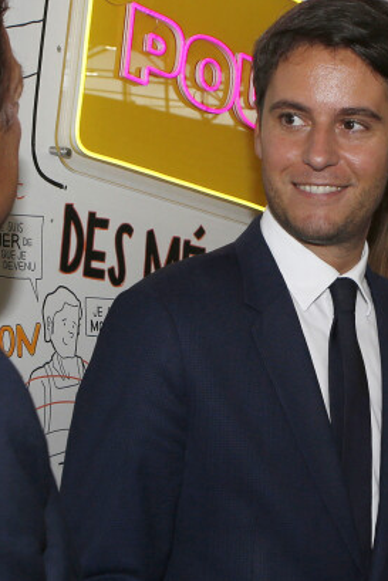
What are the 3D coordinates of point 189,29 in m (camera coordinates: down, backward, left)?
(-0.53, -2.34, 0.01)

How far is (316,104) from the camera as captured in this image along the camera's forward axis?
1.72 m

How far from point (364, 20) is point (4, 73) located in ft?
2.65

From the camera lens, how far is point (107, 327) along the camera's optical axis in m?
1.56

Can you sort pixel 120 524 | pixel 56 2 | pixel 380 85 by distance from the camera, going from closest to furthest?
pixel 120 524
pixel 380 85
pixel 56 2

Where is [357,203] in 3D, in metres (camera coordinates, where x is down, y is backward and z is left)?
(-0.13, -1.71, -0.24)

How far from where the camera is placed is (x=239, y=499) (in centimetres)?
149

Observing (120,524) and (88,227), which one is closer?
(120,524)

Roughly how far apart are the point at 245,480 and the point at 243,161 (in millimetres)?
1124

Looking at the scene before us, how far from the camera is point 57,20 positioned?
2.10m

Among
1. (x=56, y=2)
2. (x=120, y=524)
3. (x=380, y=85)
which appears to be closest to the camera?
(x=120, y=524)

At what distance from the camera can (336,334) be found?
5.44ft

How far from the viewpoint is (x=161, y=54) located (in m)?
2.28

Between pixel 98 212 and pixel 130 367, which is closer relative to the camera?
pixel 130 367

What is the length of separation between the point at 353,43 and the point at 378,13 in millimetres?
77

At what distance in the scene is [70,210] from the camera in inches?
84.4

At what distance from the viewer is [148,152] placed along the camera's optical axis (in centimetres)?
225

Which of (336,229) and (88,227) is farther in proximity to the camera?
(88,227)

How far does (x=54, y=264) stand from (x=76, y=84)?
1.10ft

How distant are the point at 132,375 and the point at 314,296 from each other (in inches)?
13.1

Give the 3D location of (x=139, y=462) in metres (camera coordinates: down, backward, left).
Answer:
(0.22, -1.45, 0.07)

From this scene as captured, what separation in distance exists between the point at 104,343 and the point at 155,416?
0.45 feet

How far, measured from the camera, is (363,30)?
5.68 feet
